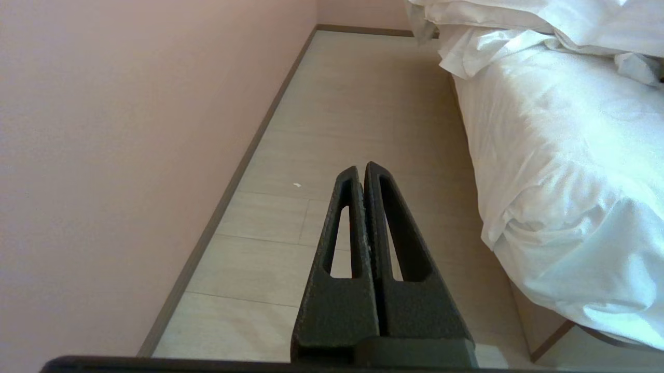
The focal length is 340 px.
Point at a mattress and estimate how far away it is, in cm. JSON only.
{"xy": [563, 119], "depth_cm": 49.3}
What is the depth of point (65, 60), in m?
0.460
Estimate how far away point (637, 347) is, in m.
0.522
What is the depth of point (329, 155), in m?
1.266
